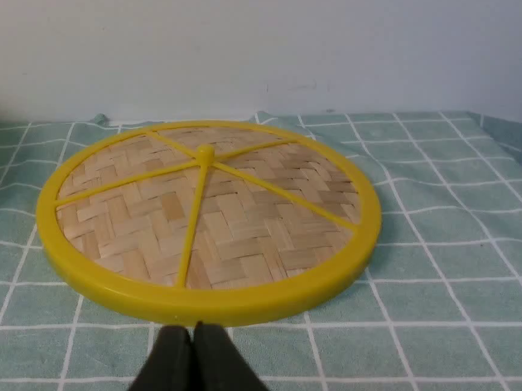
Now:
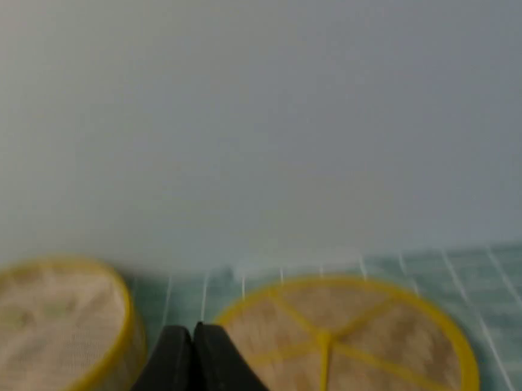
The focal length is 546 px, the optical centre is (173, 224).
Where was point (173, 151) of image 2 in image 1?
out of view
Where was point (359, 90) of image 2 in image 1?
out of view
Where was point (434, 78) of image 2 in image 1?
out of view
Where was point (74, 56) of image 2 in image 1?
out of view
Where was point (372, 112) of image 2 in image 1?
out of view
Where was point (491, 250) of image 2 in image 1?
[398, 117]
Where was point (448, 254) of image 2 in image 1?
[352, 115]
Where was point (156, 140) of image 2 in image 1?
out of view
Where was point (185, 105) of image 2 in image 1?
out of view
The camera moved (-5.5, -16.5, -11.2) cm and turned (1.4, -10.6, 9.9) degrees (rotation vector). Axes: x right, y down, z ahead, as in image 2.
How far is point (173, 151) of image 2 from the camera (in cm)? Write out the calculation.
In image 1: out of view, so can't triangulate
Depth ≈ 57.4 cm
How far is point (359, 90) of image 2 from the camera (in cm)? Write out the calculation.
In image 1: out of view, so can't triangulate
Depth ≈ 52.9 cm
